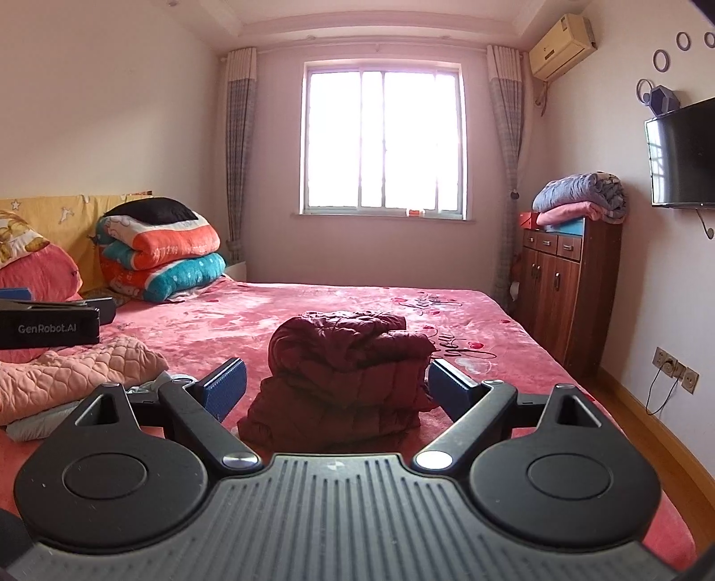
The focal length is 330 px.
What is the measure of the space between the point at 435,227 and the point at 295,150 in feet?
4.42

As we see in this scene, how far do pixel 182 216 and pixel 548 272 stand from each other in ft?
7.01

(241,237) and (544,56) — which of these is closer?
(544,56)

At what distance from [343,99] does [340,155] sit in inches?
20.81

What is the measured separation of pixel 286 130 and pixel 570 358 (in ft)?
8.91

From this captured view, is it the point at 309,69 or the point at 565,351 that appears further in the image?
the point at 309,69

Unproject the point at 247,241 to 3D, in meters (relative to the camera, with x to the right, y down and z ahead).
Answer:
(-0.766, -0.390, 2.742)

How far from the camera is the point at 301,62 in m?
2.39

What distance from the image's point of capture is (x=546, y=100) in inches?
69.72

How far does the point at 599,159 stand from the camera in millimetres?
1296

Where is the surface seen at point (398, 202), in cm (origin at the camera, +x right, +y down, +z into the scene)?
(53.7, -70.7, 266.6)

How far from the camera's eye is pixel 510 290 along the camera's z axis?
7.058 ft

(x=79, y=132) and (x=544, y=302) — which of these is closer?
(x=79, y=132)

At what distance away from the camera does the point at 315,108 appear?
2543mm

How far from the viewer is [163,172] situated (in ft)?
6.53

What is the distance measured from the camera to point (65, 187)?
117.5 cm

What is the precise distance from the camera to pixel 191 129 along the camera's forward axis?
223.1 centimetres
